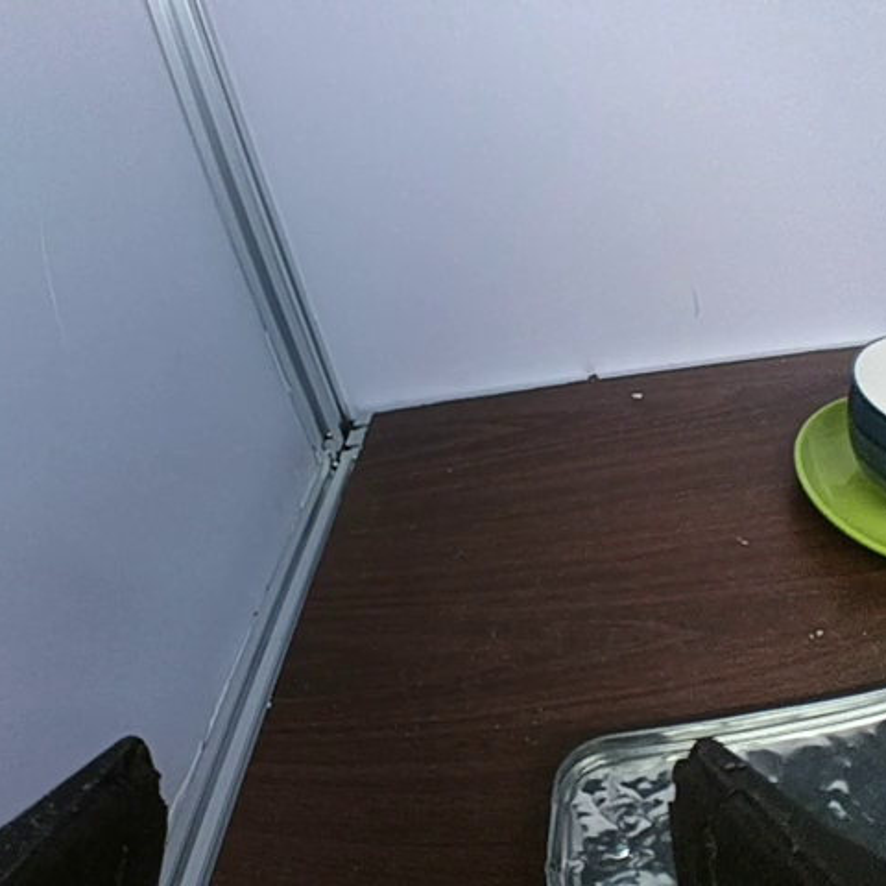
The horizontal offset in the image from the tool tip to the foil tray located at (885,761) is 173 mm right.
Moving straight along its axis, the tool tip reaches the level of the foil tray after 43 mm.
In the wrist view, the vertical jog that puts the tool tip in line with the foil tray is 82 mm down.
